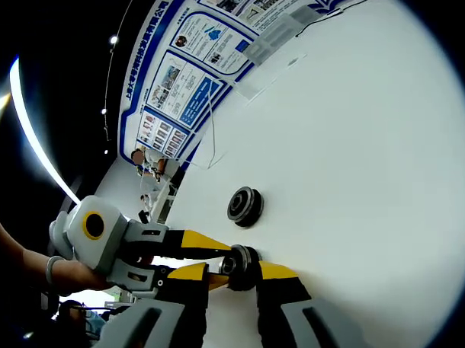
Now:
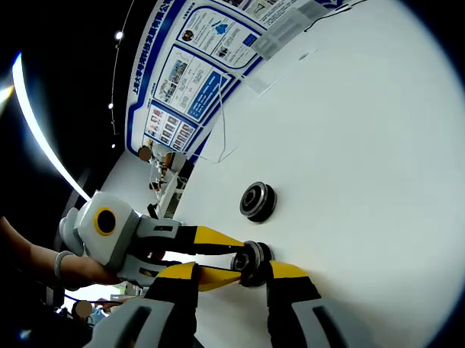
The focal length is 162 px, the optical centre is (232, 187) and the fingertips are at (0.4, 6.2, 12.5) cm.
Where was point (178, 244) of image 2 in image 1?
[166, 248]
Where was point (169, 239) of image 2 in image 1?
[157, 243]
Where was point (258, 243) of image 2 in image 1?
[246, 247]
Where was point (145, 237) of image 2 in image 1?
[133, 242]
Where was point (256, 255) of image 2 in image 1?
[244, 259]
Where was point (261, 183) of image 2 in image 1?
[247, 187]
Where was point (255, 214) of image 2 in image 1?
[242, 218]
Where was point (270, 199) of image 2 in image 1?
[257, 203]
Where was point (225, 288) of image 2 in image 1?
[214, 292]
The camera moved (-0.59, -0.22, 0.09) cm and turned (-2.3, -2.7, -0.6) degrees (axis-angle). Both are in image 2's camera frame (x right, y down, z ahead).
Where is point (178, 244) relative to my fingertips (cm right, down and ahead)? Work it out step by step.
Same point in image 1: (166, 248)
Lens distortion: too large to triangulate
Depth ≈ 14.6 cm
Right of the camera ≈ -5.3 cm
Down from the camera ≈ 5.5 cm
Offset = (right, down, depth) - fingertips = (-5.3, 5.5, 14.6) - (0.4, 6.2, 12.5) = (-5.7, -0.7, 2.1) cm
Between the fingers? no
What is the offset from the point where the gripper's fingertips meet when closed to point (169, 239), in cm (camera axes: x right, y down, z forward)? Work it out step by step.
Same point in image 1: (157, 243)
Lens distortion: too large to triangulate
Depth ≈ 14.9 cm
Right of the camera ≈ -6.3 cm
Down from the camera ≈ 5.2 cm
Offset = (right, down, depth) - fingertips = (-6.3, 5.2, 14.9) - (0.4, 6.2, 12.5) = (-6.7, -1.0, 2.4) cm
Between the fingers? no
